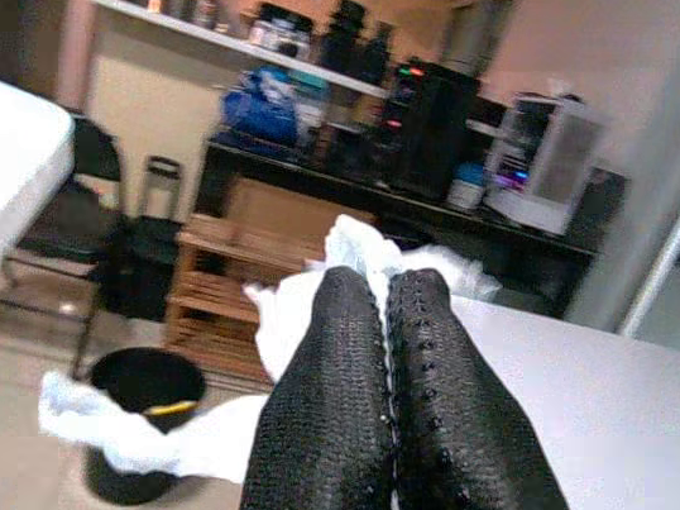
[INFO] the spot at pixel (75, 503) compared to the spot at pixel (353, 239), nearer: spot at pixel (353, 239)
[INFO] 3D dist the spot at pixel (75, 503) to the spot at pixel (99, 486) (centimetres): 5
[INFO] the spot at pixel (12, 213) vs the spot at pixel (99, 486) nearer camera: spot at pixel (12, 213)
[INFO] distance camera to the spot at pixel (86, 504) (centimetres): 106
